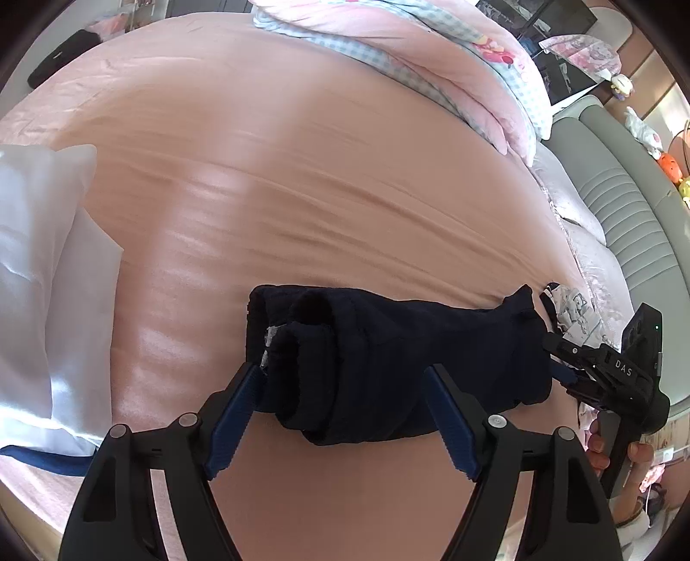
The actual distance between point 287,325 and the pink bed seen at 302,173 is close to 17.2 cm.
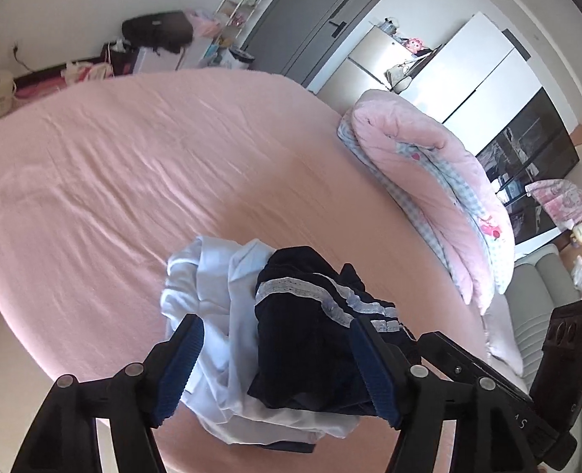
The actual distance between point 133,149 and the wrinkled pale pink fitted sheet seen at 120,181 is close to 7.4 cm.
